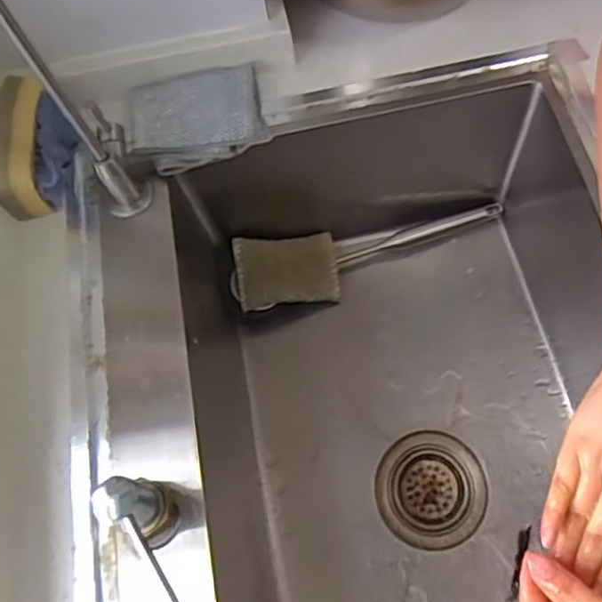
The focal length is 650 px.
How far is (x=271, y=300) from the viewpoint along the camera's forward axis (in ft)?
2.34

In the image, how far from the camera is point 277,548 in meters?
0.65

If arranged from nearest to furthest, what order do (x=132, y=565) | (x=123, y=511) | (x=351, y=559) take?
(x=123, y=511), (x=132, y=565), (x=351, y=559)

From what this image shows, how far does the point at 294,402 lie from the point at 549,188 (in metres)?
0.40

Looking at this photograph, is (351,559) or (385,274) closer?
(351,559)

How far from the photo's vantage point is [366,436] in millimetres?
685

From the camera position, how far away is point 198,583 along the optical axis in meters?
0.51

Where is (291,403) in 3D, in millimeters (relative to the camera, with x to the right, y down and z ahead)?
(-8, 105, 700)

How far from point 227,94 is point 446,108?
0.20 metres

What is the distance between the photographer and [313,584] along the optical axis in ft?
2.08

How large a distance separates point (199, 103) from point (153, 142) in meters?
0.05

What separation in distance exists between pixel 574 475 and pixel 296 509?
0.31 m

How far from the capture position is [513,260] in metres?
0.73

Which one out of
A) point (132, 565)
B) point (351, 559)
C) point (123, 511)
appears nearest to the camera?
point (123, 511)

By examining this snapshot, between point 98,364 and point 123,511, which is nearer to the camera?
point 123,511

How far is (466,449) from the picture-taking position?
669 mm

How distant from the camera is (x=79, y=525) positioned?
1.540 ft

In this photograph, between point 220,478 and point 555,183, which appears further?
point 555,183

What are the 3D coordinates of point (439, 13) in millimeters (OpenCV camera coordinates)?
(135, -279, 605)

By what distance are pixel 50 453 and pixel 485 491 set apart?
0.41m

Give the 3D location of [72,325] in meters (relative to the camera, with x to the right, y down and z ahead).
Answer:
(-0.181, 0.017, 0.543)

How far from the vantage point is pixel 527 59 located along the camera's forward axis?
1.919 ft

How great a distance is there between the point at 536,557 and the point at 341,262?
0.41 meters
